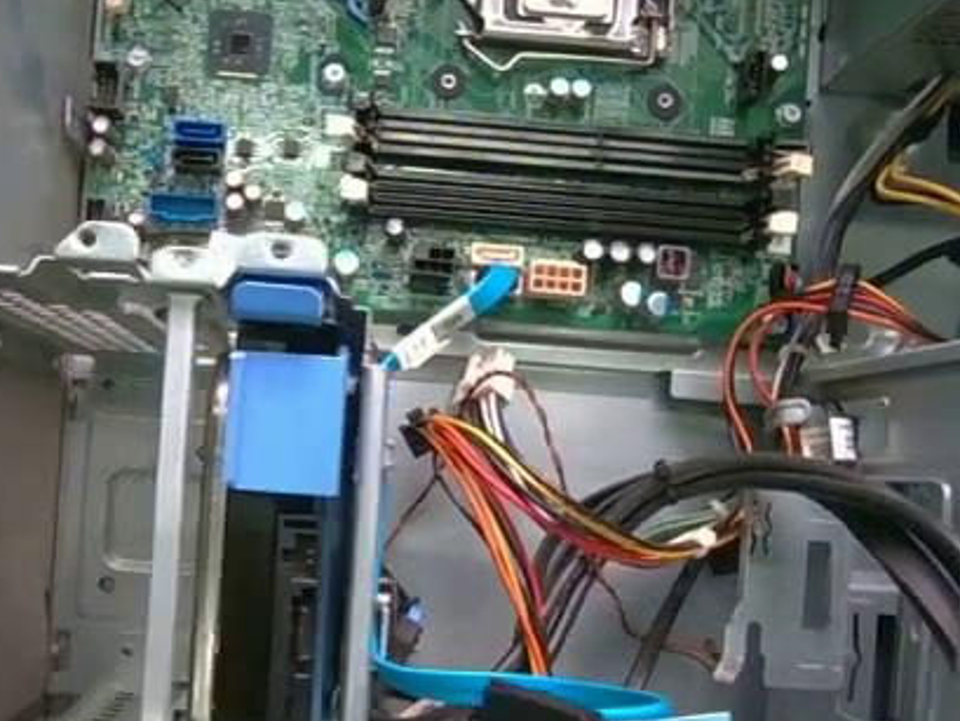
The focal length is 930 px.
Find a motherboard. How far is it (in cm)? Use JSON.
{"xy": [449, 81], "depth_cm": 32.3}
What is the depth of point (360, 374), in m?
0.19
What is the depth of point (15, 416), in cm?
27.6
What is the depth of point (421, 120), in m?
0.32
